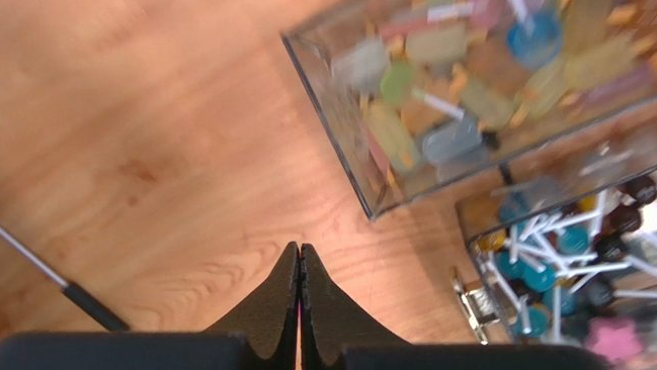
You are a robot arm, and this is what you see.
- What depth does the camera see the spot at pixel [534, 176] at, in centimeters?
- Approximately 21.9 cm.
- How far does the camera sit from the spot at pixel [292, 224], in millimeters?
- About 253 mm.
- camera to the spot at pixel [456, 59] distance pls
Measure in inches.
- The spot at pixel [456, 59] sits about 8.5 in away.
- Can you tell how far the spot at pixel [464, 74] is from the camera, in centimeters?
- It's roughly 21.8 cm from the lens.
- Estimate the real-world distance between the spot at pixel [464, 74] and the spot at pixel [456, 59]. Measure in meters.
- It comes to 0.008 m.
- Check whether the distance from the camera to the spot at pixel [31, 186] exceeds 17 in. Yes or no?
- No.
